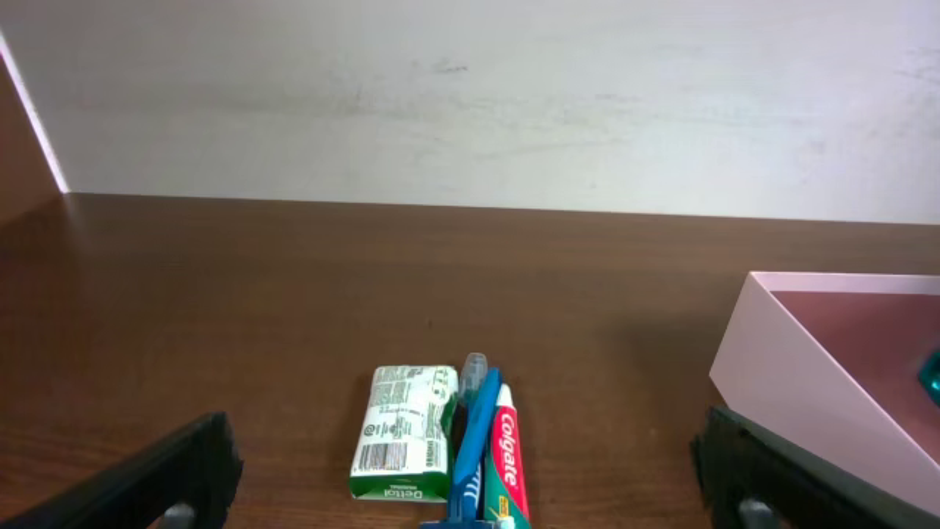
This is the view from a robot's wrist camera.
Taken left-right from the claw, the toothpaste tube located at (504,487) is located 2 cm right.
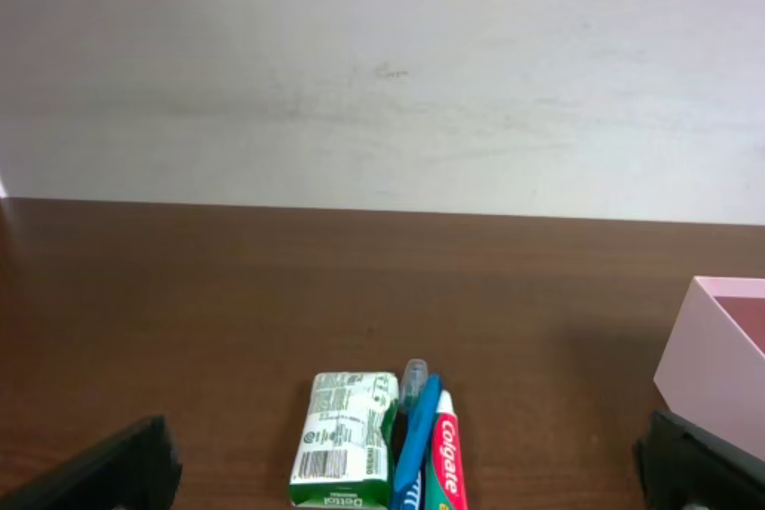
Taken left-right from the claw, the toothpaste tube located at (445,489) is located 2 cm right.
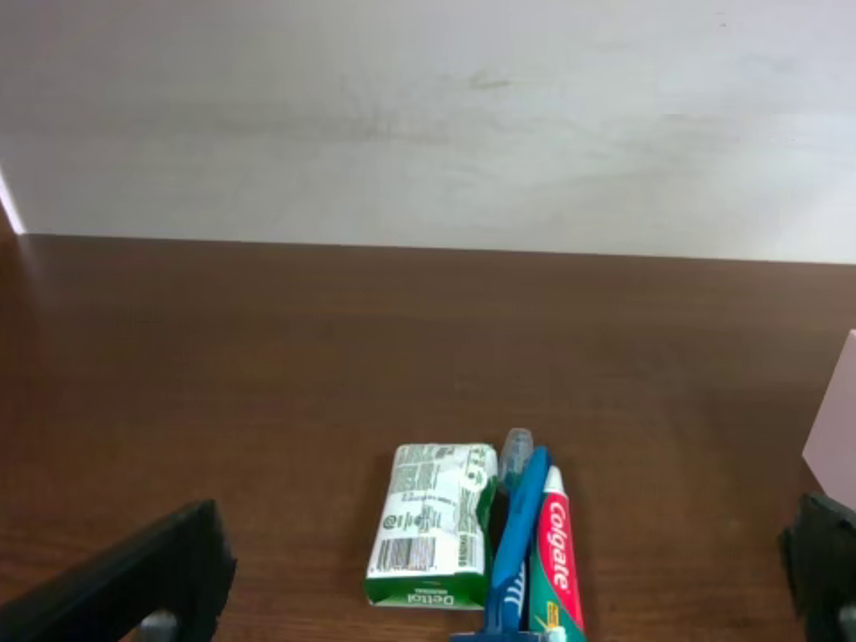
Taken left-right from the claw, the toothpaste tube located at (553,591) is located 2 cm right.
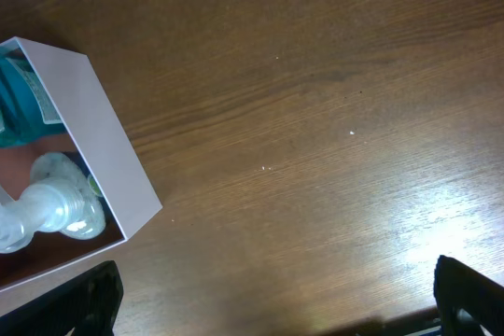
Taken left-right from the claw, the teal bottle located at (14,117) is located 19 cm left.
